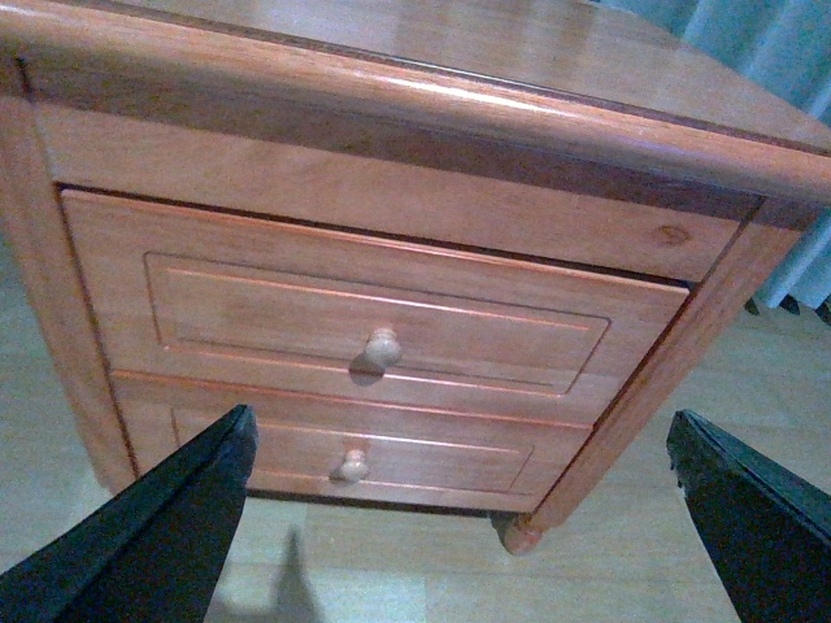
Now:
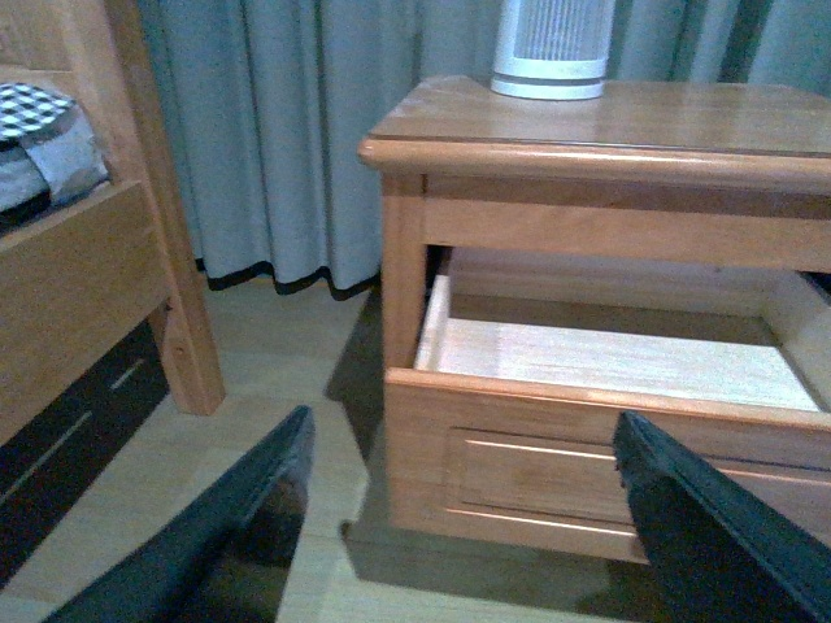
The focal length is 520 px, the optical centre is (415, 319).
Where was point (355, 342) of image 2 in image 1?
hidden
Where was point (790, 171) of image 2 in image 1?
[800, 177]
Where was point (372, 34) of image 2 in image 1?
out of view
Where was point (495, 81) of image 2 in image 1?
out of view
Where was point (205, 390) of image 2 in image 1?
out of view
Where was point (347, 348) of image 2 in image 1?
hidden
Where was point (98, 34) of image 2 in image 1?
out of view
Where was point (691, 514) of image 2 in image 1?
on the gripper
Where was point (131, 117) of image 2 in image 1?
out of view
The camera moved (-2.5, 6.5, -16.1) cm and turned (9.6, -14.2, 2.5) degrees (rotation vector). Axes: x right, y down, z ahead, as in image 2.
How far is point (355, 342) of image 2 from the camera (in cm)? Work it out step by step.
Match in image 1: hidden, so can't triangulate
Estimated depth: about 100.2 cm
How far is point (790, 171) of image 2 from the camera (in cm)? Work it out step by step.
Match in image 1: (800, 177)
Lens distortion: small
Without the rotation = (800, 177) rotated by (-9.6, 14.2, -2.5) degrees = (1020, 220)
Shift in x = 1020 - 790 = 230 px
Pixels from centre = 1020 - 415 = 605 px
Depth = (focal length * move right - pixels from centre * move ahead) / shift = (520 * (-2.5) - 605 * (-16.1)) / 230 = (-1300 - (-9740.5)) / 230 = 8440.5 / 230 = 36.7 cm
